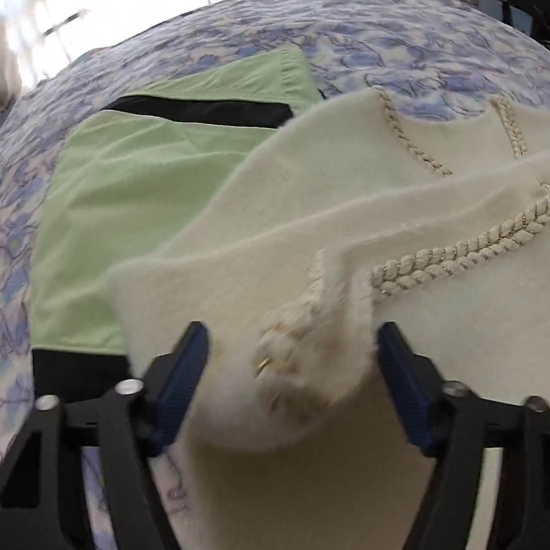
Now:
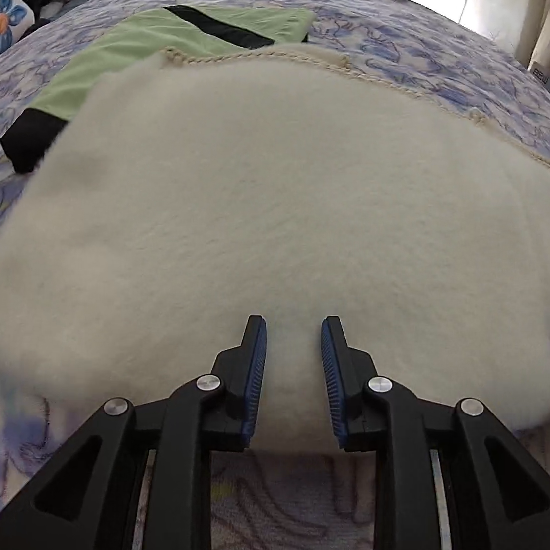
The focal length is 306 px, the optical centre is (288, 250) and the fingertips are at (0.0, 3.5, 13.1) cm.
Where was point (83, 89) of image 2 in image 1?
[95, 294]
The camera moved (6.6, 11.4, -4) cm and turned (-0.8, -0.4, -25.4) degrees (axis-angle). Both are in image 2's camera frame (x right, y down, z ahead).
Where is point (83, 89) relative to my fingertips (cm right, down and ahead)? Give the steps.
In image 1: (95, 294)
Lens distortion: too large to triangulate
Estimated depth ~ 20.0 cm
Right of the camera ~ -18.3 cm
Down from the camera ~ -14.4 cm
Offset = (right, down, depth) - fingertips = (-18.3, -14.4, 20.0) - (0.0, 3.5, 13.1) = (-18.3, -17.9, 6.9) cm
If I closed now, would that point be between the fingertips? no
